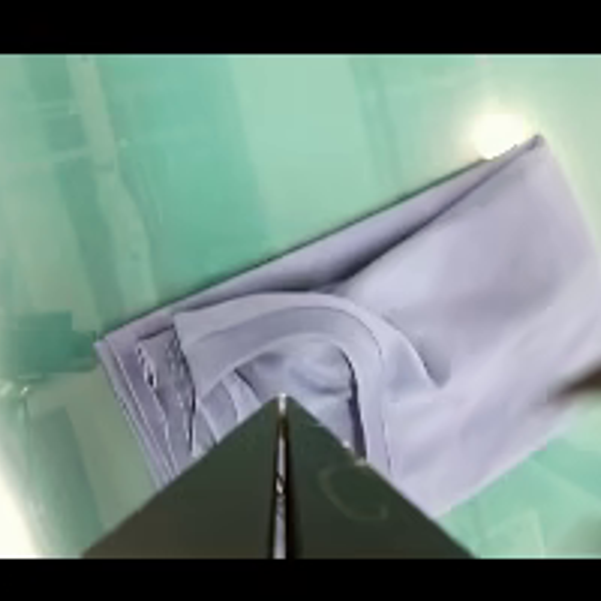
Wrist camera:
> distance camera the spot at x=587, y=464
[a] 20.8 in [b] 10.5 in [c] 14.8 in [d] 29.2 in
[a] 20.8 in
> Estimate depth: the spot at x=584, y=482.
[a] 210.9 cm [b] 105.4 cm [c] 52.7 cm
[c] 52.7 cm
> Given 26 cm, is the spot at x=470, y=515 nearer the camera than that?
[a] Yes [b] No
[b] No
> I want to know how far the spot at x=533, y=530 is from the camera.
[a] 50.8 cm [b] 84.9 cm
[a] 50.8 cm
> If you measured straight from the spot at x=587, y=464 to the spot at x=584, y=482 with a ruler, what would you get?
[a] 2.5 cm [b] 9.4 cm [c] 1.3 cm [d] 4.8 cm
[c] 1.3 cm
